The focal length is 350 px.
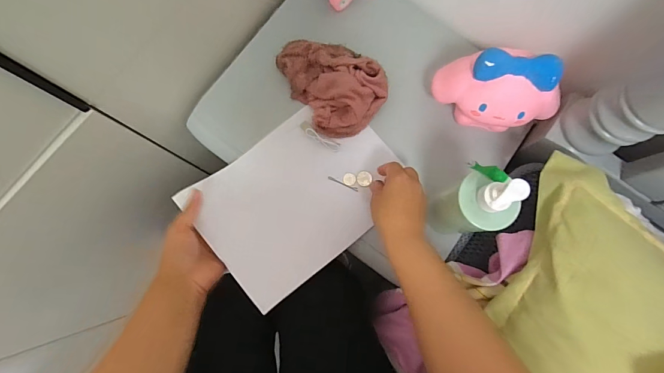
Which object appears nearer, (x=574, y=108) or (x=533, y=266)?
(x=533, y=266)

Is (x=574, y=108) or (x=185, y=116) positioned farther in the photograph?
(x=185, y=116)

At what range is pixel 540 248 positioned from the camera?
0.391 metres

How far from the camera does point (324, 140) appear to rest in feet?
1.728

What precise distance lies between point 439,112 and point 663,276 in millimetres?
335

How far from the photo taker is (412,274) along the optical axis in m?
0.360

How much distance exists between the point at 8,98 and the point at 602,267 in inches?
32.57

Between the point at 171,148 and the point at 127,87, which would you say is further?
the point at 171,148

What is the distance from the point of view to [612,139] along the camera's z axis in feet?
1.390

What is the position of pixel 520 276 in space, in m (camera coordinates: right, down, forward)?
(0.221, 0.106, 0.400)

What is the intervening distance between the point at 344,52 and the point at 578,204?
0.376m

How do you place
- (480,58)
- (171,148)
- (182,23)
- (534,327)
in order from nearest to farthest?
(534,327)
(480,58)
(182,23)
(171,148)

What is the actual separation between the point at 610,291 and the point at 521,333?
9.9 centimetres

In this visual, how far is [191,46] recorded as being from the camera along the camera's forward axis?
1.641ft

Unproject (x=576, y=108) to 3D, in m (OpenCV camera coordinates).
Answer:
(0.330, -0.106, 0.455)

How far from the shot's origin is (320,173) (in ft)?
1.732

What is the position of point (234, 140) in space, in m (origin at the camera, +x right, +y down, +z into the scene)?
(-0.166, -0.079, 0.593)

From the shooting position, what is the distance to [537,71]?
1.354 feet

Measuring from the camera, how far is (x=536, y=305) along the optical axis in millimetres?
372

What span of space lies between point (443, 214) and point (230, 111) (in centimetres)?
38.1

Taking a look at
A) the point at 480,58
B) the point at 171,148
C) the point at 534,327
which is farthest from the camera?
the point at 171,148

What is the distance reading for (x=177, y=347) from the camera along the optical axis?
371 mm

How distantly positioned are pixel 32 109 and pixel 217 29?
0.354m
